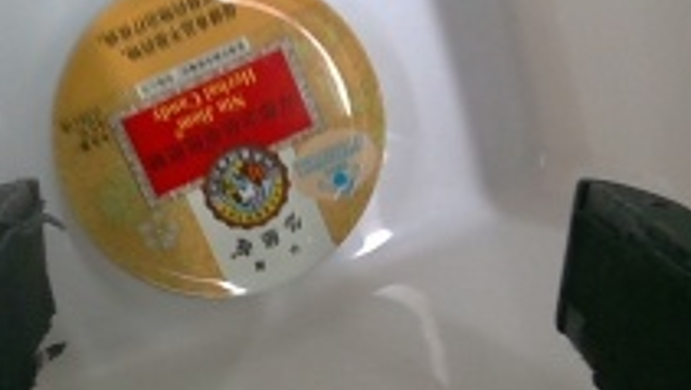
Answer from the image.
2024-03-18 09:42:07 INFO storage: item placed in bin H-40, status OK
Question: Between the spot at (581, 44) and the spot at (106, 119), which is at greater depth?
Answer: The spot at (581, 44).

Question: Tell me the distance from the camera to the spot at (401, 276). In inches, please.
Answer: 7.4 in.

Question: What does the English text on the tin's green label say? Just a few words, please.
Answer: The label is red; it says "Herbal Candy".

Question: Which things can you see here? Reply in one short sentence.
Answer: There is a round tin of herbal candy on a white surface, between two dark gripper jaws.

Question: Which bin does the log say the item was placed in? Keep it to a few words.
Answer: Bin H-40

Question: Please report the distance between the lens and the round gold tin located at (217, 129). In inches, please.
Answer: 5.5 in.

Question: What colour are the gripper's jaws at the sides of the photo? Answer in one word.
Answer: Black

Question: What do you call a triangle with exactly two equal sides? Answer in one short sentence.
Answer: It is called an isosceles triangle.

